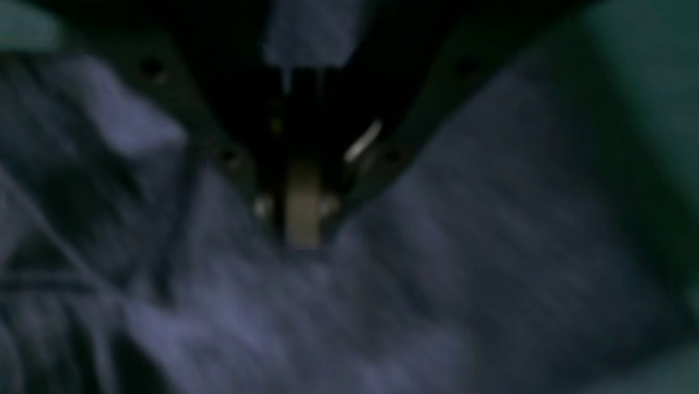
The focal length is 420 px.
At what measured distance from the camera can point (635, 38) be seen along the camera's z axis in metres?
0.149

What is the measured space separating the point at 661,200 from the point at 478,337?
0.076 metres

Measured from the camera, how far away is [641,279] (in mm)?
142

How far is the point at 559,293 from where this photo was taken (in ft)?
0.475

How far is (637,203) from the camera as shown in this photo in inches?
6.14

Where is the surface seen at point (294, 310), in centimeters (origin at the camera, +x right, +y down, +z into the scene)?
(-2.1, 4.3, 15.8)

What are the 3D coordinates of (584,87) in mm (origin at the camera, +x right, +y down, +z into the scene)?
(79, -37, 152)

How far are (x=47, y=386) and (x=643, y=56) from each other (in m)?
0.247

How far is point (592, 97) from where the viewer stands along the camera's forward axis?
0.499 ft

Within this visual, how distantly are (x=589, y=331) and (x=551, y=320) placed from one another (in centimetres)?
1.0

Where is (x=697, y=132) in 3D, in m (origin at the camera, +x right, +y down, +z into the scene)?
(0.112, -0.021, 0.151)

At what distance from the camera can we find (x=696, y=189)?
0.502 ft

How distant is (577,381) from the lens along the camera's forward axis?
146mm

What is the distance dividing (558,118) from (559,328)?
6.7cm

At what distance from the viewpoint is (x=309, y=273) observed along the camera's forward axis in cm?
15.7

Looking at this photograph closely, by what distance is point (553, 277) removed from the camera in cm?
14.5

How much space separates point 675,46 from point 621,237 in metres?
0.065

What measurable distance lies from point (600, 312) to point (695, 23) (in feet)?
0.317
